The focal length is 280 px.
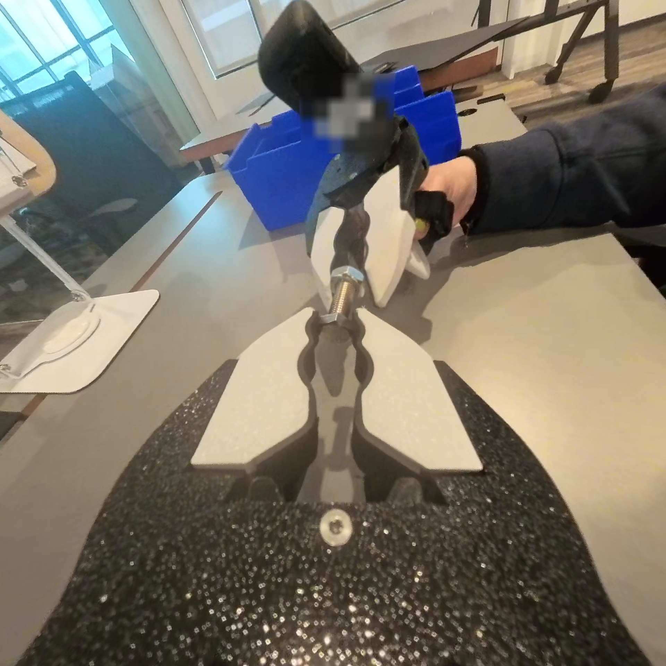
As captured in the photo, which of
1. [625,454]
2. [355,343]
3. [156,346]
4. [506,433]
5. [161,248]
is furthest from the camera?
[161,248]

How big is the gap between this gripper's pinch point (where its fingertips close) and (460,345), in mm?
125

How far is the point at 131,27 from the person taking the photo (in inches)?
113.76

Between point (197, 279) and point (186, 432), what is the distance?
0.382 metres

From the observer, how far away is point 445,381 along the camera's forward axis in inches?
3.43

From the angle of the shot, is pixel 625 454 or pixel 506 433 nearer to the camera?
pixel 506 433

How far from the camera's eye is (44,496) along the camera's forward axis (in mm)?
234

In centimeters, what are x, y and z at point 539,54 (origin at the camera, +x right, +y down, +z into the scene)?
(195.8, -263.7, 264.4)

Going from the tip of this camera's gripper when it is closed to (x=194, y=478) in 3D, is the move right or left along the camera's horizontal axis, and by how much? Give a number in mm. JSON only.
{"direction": "left", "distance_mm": 31}

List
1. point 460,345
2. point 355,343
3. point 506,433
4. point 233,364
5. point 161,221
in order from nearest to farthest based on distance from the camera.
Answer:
point 506,433
point 233,364
point 355,343
point 460,345
point 161,221

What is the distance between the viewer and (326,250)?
19.6cm

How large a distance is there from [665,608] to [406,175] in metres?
0.234

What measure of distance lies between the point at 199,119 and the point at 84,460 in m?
4.580

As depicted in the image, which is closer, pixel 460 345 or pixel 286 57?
pixel 286 57

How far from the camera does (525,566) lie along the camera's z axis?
0.045 meters

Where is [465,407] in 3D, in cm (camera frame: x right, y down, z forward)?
(3.7, 2.1, 7.8)

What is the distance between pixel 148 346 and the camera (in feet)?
1.088

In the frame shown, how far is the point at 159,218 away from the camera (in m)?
0.640

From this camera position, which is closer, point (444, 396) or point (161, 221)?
point (444, 396)

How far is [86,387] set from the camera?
1.029 ft

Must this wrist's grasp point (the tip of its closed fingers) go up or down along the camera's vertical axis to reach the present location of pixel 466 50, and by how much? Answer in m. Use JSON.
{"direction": "up", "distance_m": 0.525}

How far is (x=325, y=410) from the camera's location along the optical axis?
8.44 inches

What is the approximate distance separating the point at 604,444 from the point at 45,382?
52.6 cm

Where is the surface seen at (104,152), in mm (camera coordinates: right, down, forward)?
(-826, -652, 1012)

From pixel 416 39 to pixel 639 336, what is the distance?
12.606ft

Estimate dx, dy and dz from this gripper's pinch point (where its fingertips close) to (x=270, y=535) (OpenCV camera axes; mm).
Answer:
(-11, 44, -95)

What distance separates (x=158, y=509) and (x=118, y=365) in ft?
1.124
